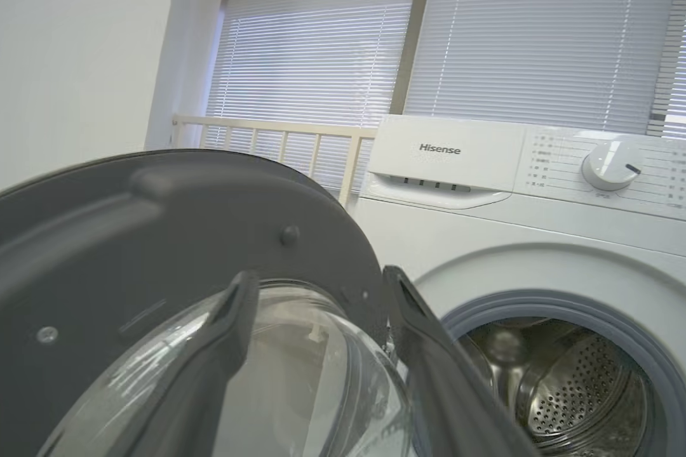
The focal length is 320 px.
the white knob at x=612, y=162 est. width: 6.2 cm
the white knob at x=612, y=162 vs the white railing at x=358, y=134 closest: the white knob
